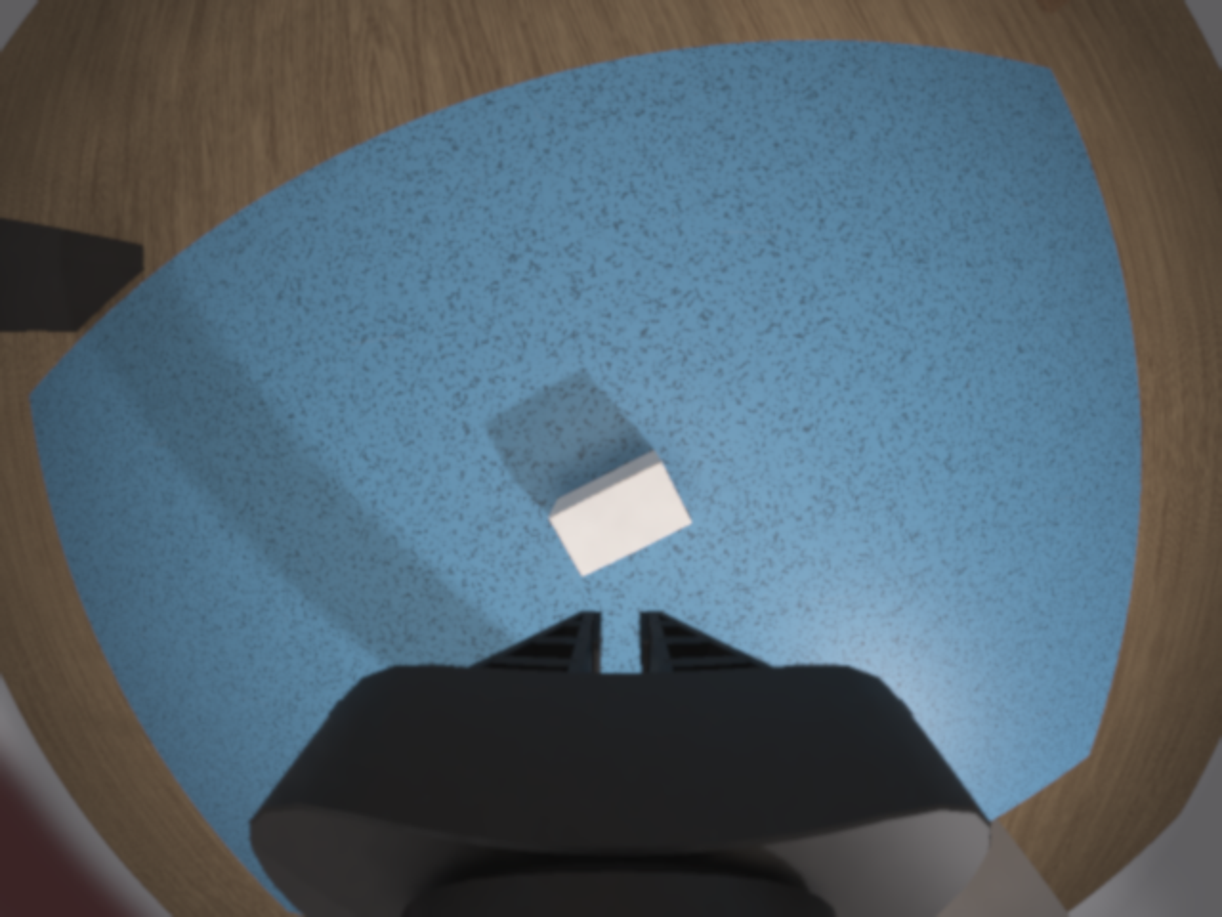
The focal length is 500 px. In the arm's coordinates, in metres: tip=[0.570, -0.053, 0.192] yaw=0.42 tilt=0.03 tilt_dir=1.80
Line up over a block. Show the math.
Block: at (619, 512)
Where the gripper would land: (619, 509)
Gap right in the image ≈ 0.000 m
Gap up in the image ≈ -0.002 m
Image right, in the arm's axes = (cos(yaw), sin(yaw)) = (cos(0.42), sin(0.42)) = (0.913, 0.408)
Image up, in the arm's axes = (-sin(yaw), cos(yaw)) = (-0.408, 0.913)
Move = gap right × image right + gap up × image up = 0.000 × (0.913, 0.408) + (-0.002) × (-0.408, 0.913) = (0.001, -0.002) m
Goal = tip + move = (0.570, -0.053) + (0.001, -0.002) = (0.571, -0.055) m
Length of the move = √(0.001² + (-0.002)²) = 0.002 m
Lined up already (within 0.02 m)? 0.002 < 0.02, so yes
